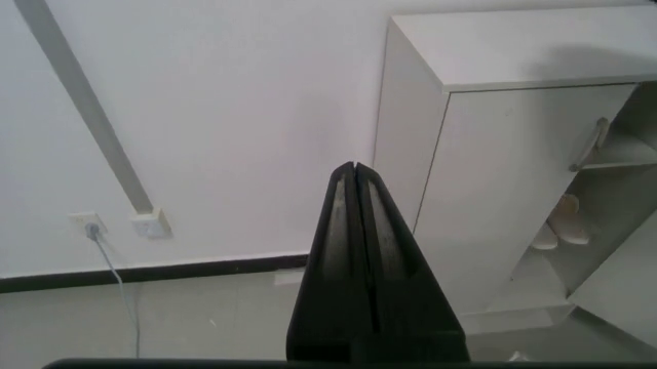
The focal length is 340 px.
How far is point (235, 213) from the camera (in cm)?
87.7
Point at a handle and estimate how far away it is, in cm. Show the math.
Position in the image: (598, 137)
Opposite edges: (576, 172), (607, 120)
Apparent size = sqrt((607 - 576)^2 + (172 - 120)^2) = 61 px
Physical size: about 8.3 cm
Depth = focal length * physical size / apparent size = 340 * 8.3 / 61 = 46.3 cm
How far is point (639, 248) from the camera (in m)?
0.677
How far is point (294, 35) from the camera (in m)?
0.588
